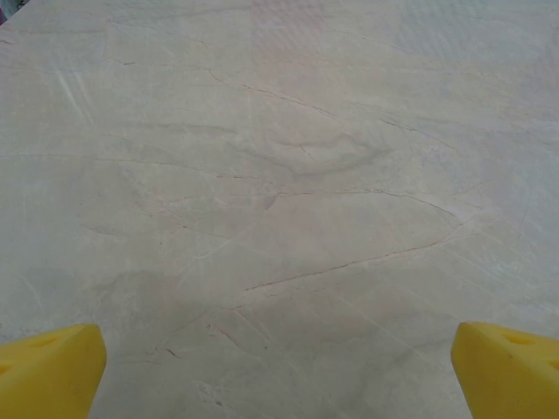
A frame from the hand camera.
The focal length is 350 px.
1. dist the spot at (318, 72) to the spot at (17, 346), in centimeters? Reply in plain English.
The vector from the spot at (318, 72) to the spot at (17, 346) has a length of 25.2cm.
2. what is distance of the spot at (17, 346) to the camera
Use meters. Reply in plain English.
The spot at (17, 346) is at a depth of 0.077m.
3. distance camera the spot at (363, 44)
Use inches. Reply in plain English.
In camera coordinates, the spot at (363, 44) has a depth of 11.7in.
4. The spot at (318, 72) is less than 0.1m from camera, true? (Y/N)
N
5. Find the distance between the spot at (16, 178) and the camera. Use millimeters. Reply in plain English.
Seen from the camera, the spot at (16, 178) lies at a depth of 195mm.
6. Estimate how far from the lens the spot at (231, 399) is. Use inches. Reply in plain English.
The spot at (231, 399) sits 5.2in from the camera.
